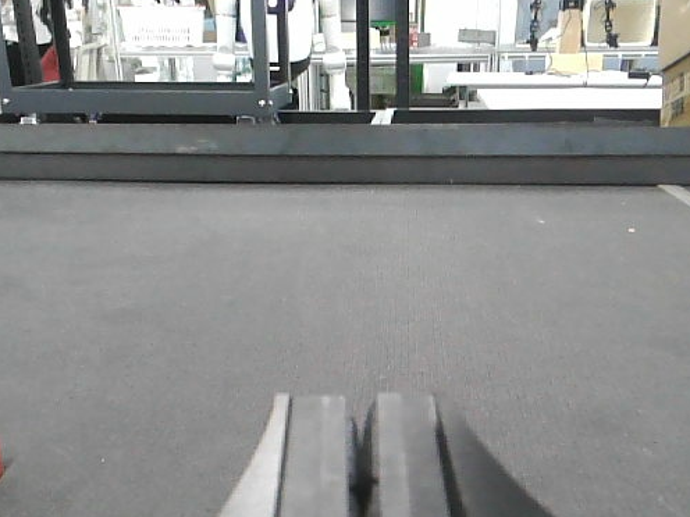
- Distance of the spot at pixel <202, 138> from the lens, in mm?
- The spot at pixel <202, 138> sits about 988 millimeters away.
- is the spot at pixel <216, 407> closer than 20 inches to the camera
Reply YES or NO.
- YES.
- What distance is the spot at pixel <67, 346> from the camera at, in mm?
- Roughly 516 millimeters from the viewpoint.
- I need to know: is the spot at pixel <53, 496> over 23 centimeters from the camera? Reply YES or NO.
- YES.
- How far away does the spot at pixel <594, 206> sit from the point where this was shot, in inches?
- The camera is 32.8 inches from the spot at pixel <594, 206>.
